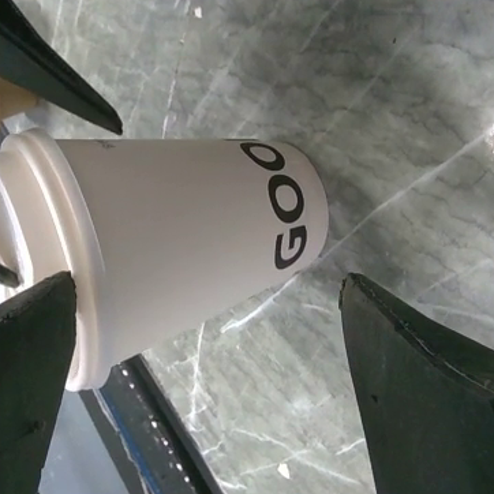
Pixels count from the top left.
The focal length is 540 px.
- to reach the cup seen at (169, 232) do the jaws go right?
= No
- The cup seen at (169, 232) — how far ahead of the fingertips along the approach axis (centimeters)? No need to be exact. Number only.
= 2
